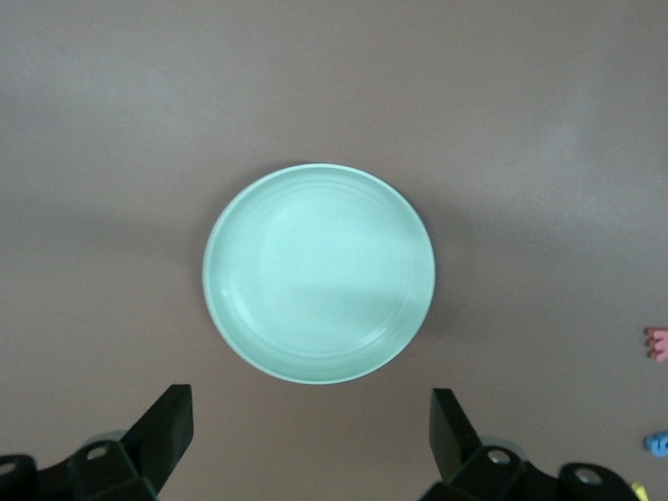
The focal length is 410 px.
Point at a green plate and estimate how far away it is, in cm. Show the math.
Position in the image: (318, 273)
Edge pixels: (203, 273), (434, 273)
Span in the image = 434 - 203 = 231 px
Actual span ≈ 20.0 cm
Distance = focal length · actual span / span in the image = 410 · 20.0 / 231 = 35.5 cm
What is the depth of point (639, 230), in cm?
38.8
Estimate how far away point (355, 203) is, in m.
0.356
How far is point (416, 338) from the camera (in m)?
0.400
